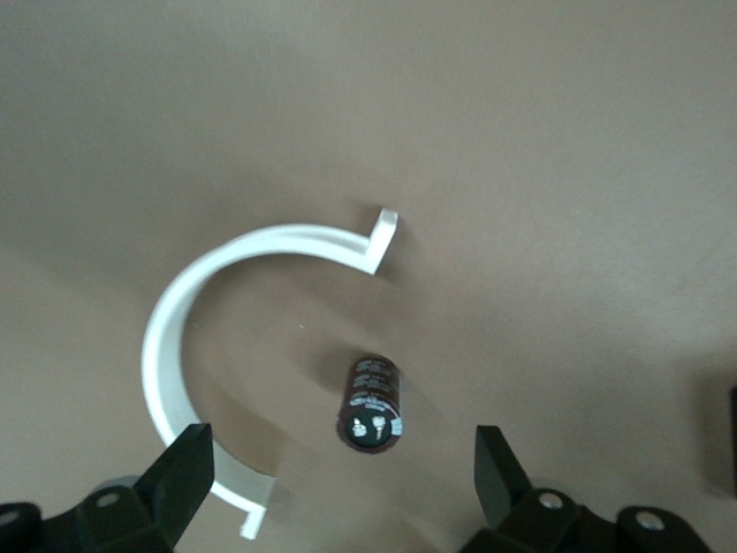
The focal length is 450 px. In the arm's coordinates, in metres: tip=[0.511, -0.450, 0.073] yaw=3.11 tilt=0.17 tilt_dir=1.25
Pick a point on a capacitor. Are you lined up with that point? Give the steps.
Capacitor: pixel (371, 402)
Going straight down, the gripper lands at: (351, 406)
Gap right in the image ≈ 0.008 m
Gap up in the image ≈ 0.001 m
Image right, in the arm's axes = (cos(yaw), sin(yaw)) = (cos(3.11), sin(3.11)) = (-1.000, 0.032)
Image up, in the arm's axes = (-sin(yaw), cos(yaw)) = (-0.032, -1.000)
Move = gap right × image right + gap up × image up = 0.008 × (-1.000, 0.032) + 0.001 × (-0.032, -1.000) = (-0.008, -0.001) m
Target = tip + move = (0.511, -0.450) + (-0.008, -0.001) = (0.503, -0.451) m
Distance to move = √((-0.008)² + (-0.001)²) = 0.008 m
Lined up (within 0.02 m)? 0.008 < 0.02, so yes
